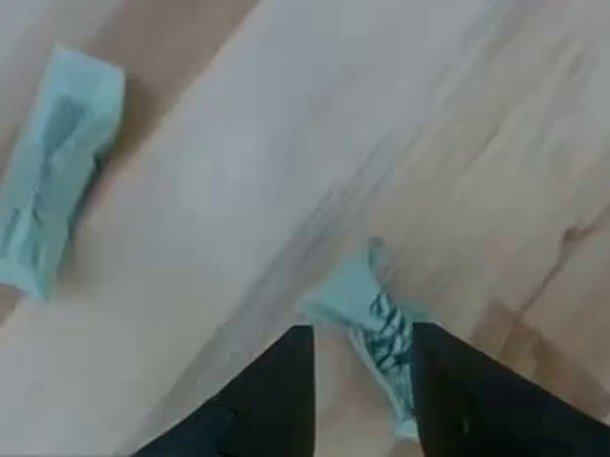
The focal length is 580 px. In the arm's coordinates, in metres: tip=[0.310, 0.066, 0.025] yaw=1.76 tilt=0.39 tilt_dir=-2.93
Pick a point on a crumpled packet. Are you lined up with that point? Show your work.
Crumpled packet: at (365, 314)
Going straight down, the gripper lands at: (359, 334)
Error right in the picture ≈ 0.001 m
Error up in the picture ≈ 0.005 m
Picture right, in the arm's axes = (cos(yaw), sin(yaw)) = (cos(1.76), sin(1.76)) = (-0.188, 0.982)
Picture up, in the arm's axes = (-sin(yaw), cos(yaw)) = (-0.982, -0.188)
Move = error right * picture right + error up * picture up = 0.001 * (-0.188, 0.982) + 0.005 * (-0.982, -0.188) = (-0.005, 0.000) m
New position = tip + move = (0.310, 0.066) + (-0.005, 0.000) = (0.305, 0.066) m
Length of the move = sqrt((-0.005)^2 + 0.000^2) = 0.005 m
Lined up (within 0.02 m)? 0.005 < 0.02, so yes
